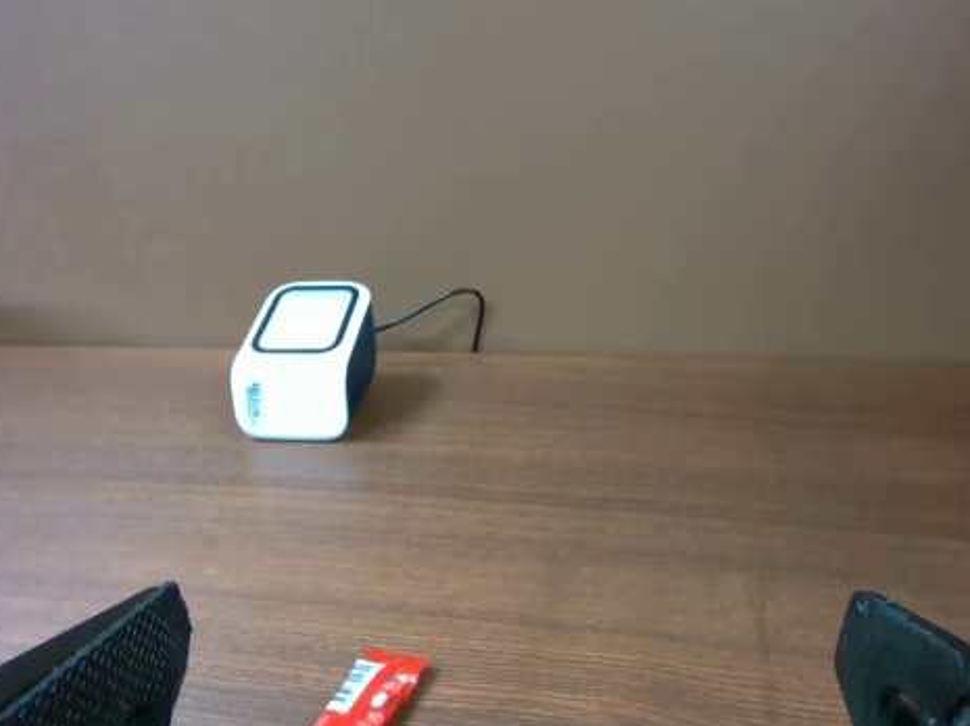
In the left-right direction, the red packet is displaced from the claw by 6.0 cm left.
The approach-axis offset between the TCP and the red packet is 14.2 cm.
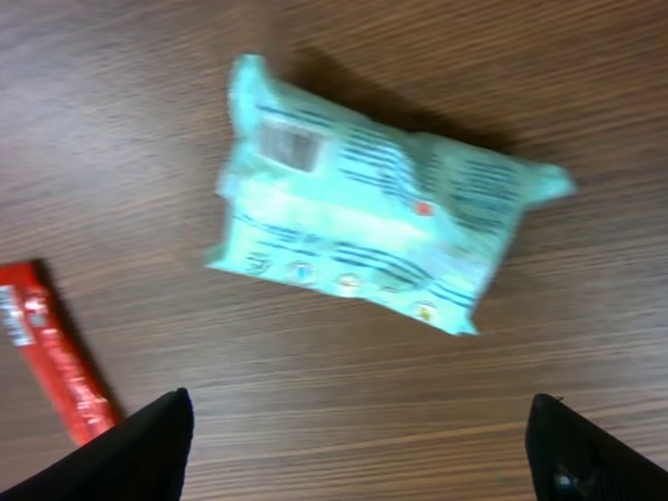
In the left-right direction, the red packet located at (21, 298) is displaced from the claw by 17.4 cm left.
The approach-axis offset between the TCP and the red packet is 12.5 cm.
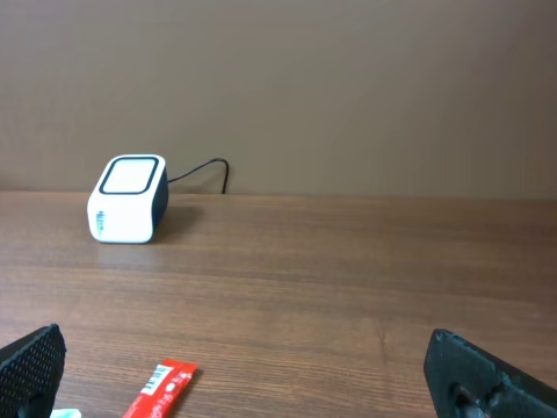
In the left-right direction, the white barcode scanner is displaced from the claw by 15.5 cm left.
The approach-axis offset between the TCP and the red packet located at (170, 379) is 14.4 cm.
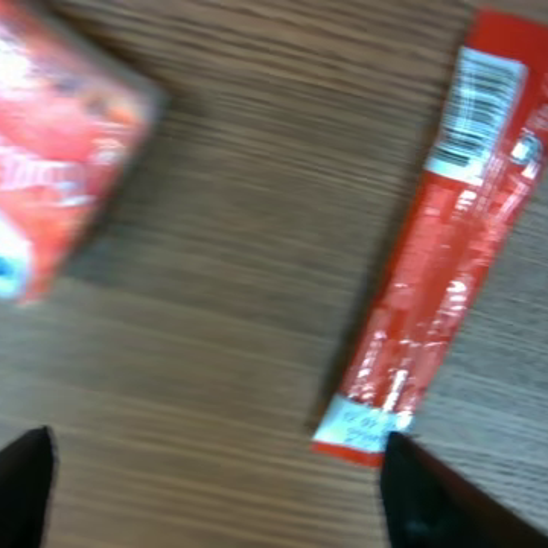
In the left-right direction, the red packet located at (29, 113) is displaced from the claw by 4.6 cm left.
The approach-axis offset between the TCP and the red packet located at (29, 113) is 5.4 cm.
